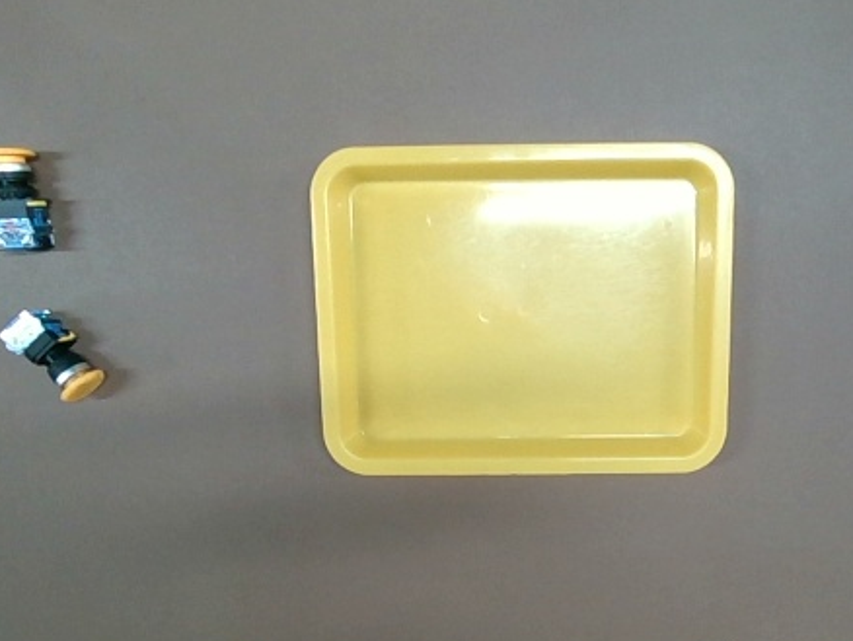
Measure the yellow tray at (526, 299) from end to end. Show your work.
True size ~ 32.9 cm
Edge pixels: (319, 311), (730, 307)
Size in pixels = sqrt((730 - 319)**2 + (311 - 307)**2) = 411 px
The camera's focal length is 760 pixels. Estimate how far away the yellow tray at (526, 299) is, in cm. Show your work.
Distance = focal length * true size / size in pixels = 760 * 32.9 / 411 = 60.8 cm
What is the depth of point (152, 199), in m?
0.622
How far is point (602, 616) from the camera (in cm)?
67.2
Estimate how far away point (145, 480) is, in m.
0.662
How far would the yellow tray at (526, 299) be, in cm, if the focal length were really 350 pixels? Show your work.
Distance = focal length * true size / size in pixels = 350 * 32.9 / 411 = 28.0 cm
